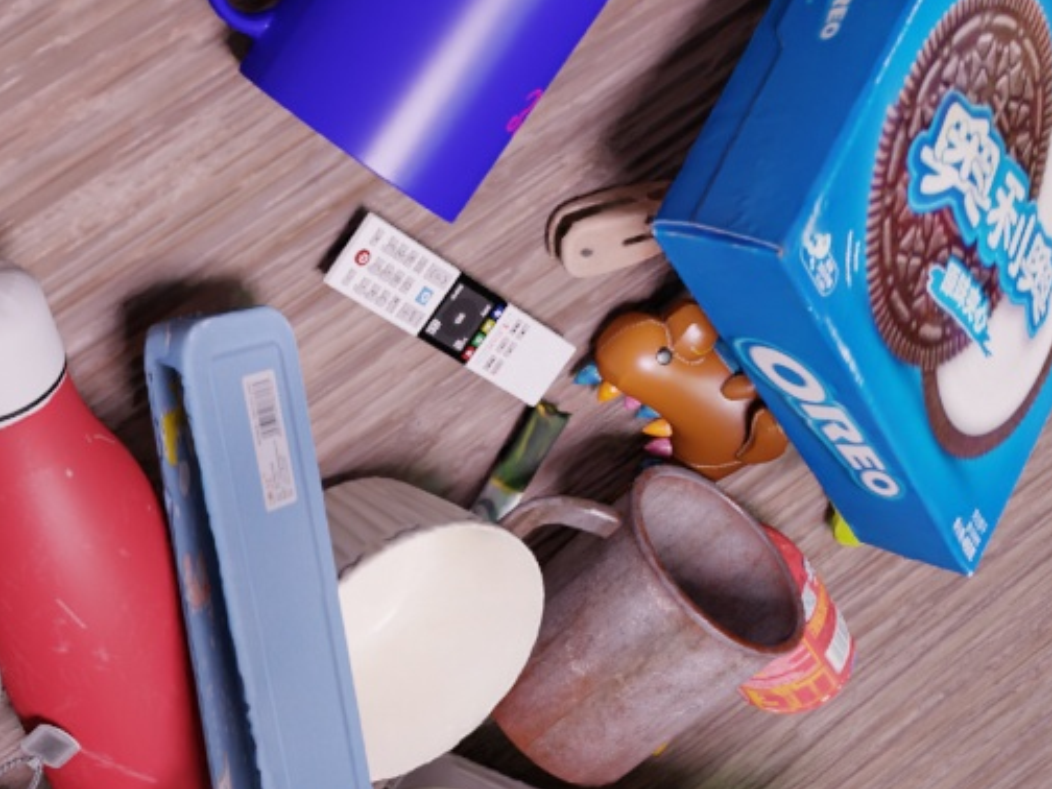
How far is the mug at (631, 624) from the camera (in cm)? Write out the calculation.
Opposite edges: (649, 466), (649, 758)
Real size ≈ 11.6 cm
Size in pixels = 758 − 466 = 292 px
Focal length ≈ 1920 px
Depth = focal length × real size / size in pixels = 1920 × 11.6 / 292 = 76.3 cm
